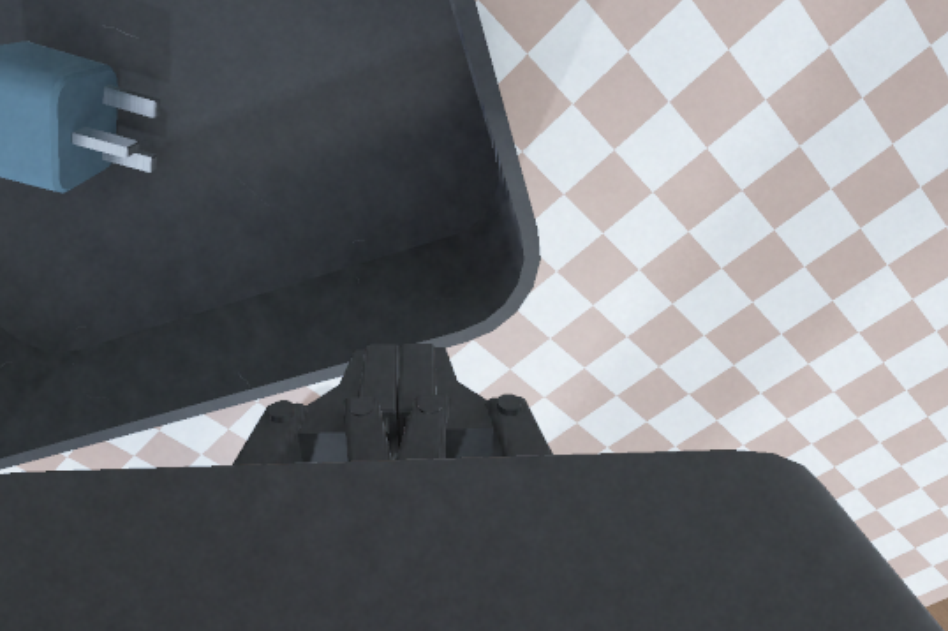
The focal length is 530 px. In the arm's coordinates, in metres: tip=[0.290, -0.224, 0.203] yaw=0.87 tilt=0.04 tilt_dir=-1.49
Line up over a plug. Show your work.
Plug: at (44, 115)
Spot straight below the gripper: (416, 195)
Error right in the image ≈ -0.116 m
Error up in the image ≈ 0.044 m
Image right, in the arm's axes = (cos(yaw), sin(yaw)) = (cos(0.87), sin(0.87)) = (0.645, 0.764)
Image up, in the arm's axes = (-sin(yaw), cos(yaw)) = (-0.764, 0.645)
Move = error right · image right + error up · image up = -0.116 · (0.645, 0.764) + 0.044 · (-0.764, 0.645) = (-0.108, -0.060) m
Goal = tip + move = (0.290, -0.224) + (-0.108, -0.060) = (0.182, -0.284) m
Length of the move = √((-0.108)² + (-0.060)²) = 0.124 m
Lined up before the move (within 0.02 m)? 0.124 ≥ 0.02, so no
